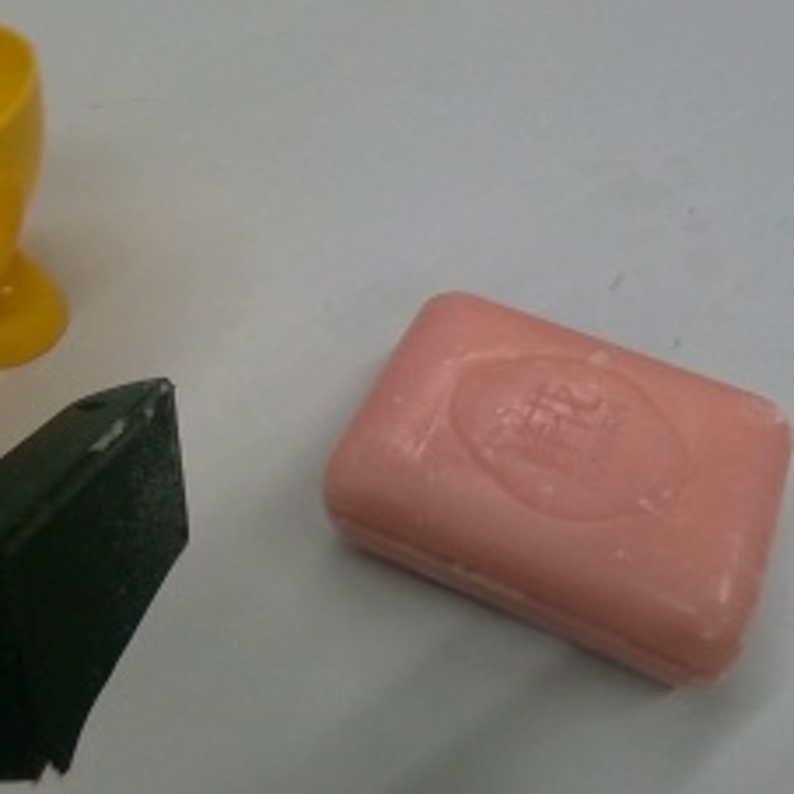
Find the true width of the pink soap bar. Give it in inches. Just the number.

2.1

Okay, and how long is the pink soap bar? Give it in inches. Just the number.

2.9

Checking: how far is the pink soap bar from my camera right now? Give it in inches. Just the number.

5.2

